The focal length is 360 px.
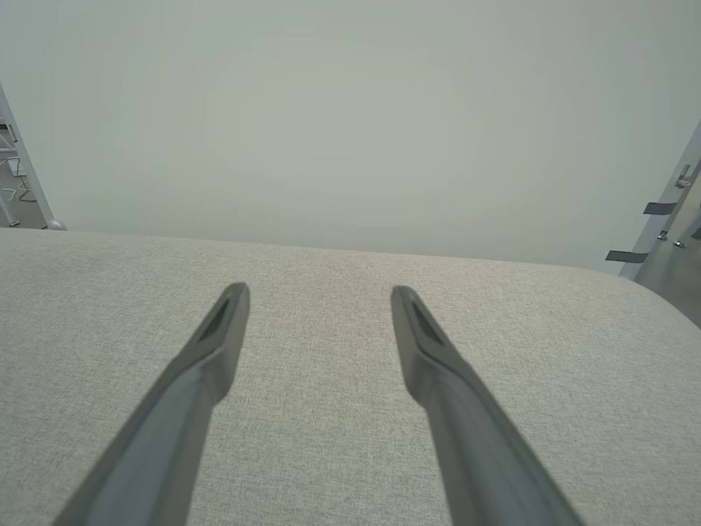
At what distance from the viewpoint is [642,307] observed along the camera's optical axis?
0.43 m

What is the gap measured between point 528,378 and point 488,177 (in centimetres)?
39.9

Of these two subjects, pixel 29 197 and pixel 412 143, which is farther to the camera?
pixel 29 197

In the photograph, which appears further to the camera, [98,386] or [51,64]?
[51,64]

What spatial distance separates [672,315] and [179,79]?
0.75 m

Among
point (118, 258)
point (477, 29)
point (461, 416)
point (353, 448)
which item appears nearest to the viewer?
point (461, 416)

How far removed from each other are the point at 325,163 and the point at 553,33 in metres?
0.36

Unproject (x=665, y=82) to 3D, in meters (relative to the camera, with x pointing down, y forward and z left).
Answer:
(-0.249, 0.524, -0.433)

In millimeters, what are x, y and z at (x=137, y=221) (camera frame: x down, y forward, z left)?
(-90, 730, 463)

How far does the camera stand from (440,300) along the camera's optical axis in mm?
390

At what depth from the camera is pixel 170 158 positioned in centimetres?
64.5

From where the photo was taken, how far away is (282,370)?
0.28m

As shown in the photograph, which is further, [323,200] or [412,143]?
[323,200]

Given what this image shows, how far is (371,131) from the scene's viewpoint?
1.943 feet

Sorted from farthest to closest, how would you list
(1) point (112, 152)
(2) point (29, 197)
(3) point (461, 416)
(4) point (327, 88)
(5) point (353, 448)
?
(2) point (29, 197)
(1) point (112, 152)
(4) point (327, 88)
(5) point (353, 448)
(3) point (461, 416)

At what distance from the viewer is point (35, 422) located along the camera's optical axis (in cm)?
22.4

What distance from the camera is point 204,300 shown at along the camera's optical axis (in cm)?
35.0

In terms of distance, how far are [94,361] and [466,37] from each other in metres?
0.59

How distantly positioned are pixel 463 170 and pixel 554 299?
0.925 feet

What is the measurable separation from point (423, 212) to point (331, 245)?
18.5 cm

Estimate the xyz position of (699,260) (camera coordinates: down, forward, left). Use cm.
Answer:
(-0.9, 137.6, -123.9)

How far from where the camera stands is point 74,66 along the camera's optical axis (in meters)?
0.56

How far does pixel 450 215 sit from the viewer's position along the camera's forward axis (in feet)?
2.17
